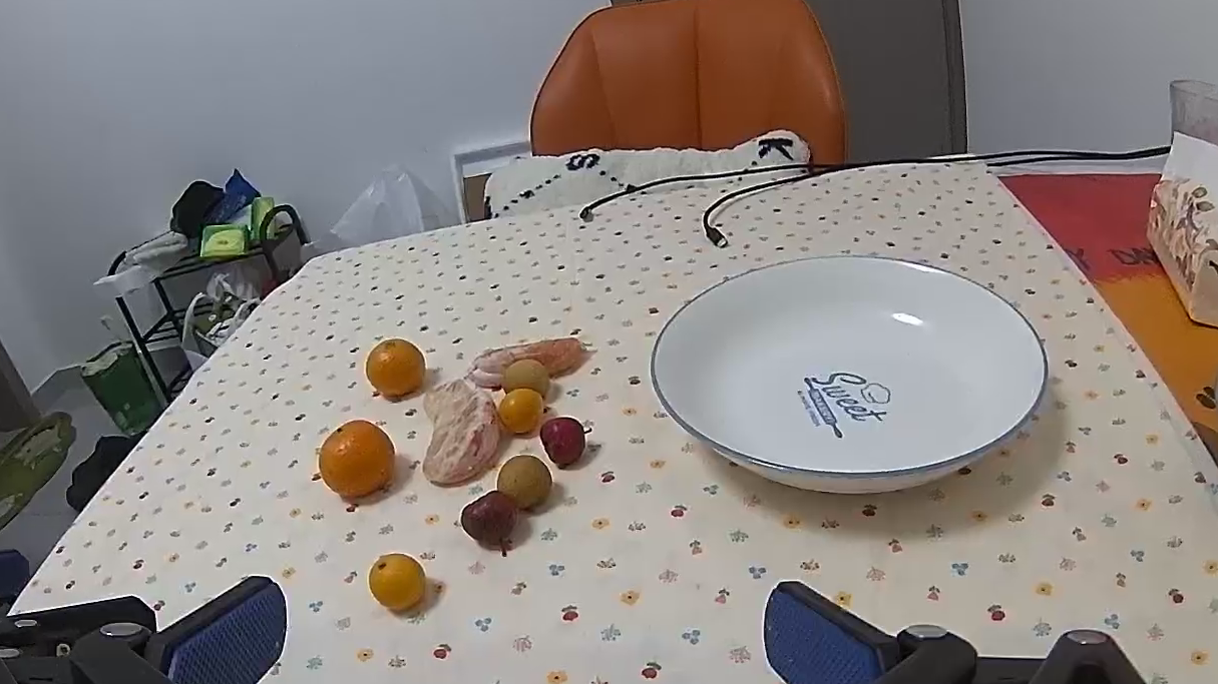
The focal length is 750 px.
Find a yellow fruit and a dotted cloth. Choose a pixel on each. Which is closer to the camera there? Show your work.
Yellow fruit: at (358, 452), depth ≈ 39.5 cm
Dotted cloth: at (597, 655), depth ≈ 28.3 cm
Depths: 28.3 < 39.5
Closer: dotted cloth
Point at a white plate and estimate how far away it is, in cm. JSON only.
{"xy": [853, 375], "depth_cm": 38.2}
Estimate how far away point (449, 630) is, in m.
0.312
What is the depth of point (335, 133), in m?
1.935
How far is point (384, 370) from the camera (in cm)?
47.7
